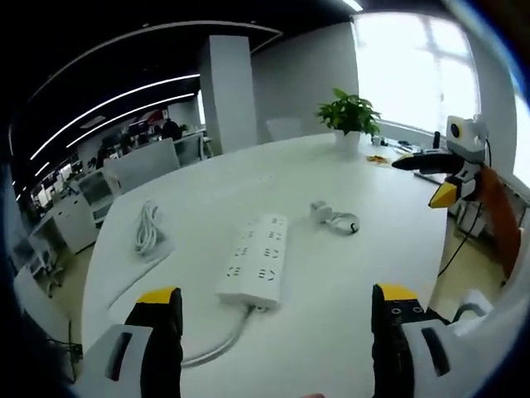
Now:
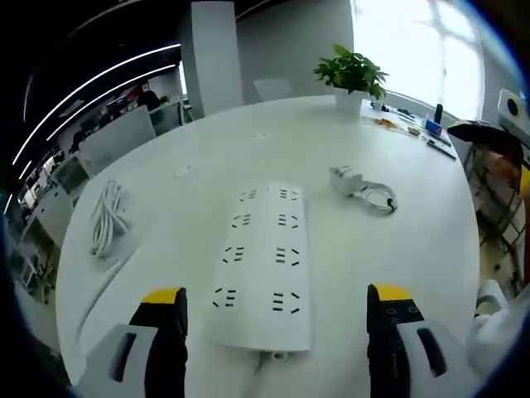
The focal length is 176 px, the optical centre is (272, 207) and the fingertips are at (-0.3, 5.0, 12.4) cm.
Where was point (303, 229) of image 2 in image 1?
[283, 245]
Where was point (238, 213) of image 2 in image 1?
[244, 235]
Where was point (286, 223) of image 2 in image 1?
[272, 238]
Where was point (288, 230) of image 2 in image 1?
[273, 244]
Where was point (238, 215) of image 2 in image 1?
[243, 236]
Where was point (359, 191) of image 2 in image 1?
[330, 219]
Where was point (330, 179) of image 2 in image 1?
[310, 211]
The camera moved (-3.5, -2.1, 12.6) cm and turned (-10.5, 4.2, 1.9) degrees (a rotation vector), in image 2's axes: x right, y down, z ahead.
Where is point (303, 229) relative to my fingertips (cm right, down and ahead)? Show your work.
Match in image 1: (283, 245)
Lens distortion: small
Corrected for the turn = (283, 245) rotated by (10.5, -4.2, -1.9) degrees = (271, 212)
Disparity in x = 271 - 303 = -32 px
Pixels from centre = 271 - 272 = -1 px
Depth = (focal length * move right - pixels from centre * move ahead) / disparity = (176 * (-3.5) - (-1) * 12.6) / (-32) = (-616 - (-12.6)) / (-32) = -603.4 / (-32) = 18.9 cm
Right of the camera = (x - centre x) * depth / focal length = (303 - 272) * 18.9 / 176 = 3.3 cm
Down from the camera = (y - centre y) * depth / focal length = (229 - 207) * 18.9 / 176 = 2.4 cm
Offset = (right, down, depth) - fingertips = (3.3, 2.4, 18.9) - (-0.3, 5.0, 12.4) = (3.6, -2.6, 6.5) cm
Would the fingertips close on that exact spot? no
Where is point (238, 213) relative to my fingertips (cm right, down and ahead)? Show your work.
Match in image 1: (244, 235)
Lens distortion: small
Corrected for the turn = (244, 235) rotated by (10.5, -4.2, -1.9) degrees = (231, 204)
Disparity in y = 204 - 213 = -9 px, too small to triangulate
Depth ~ 20.6 cm
Right of the camera = (x - centre x) * depth / focal length = (238 - 272) * 20.6 / 176 = -4.0 cm
Down from the camera = (y - centre y) * depth / focal length = (213 - 207) * 20.6 / 176 = 0.7 cm
Offset = (right, down, depth) - fingertips = (-4.0, 0.7, 20.6) - (-0.3, 5.0, 12.4) = (-3.7, -4.3, 8.2) cm
Would the fingertips close on that exact spot? no
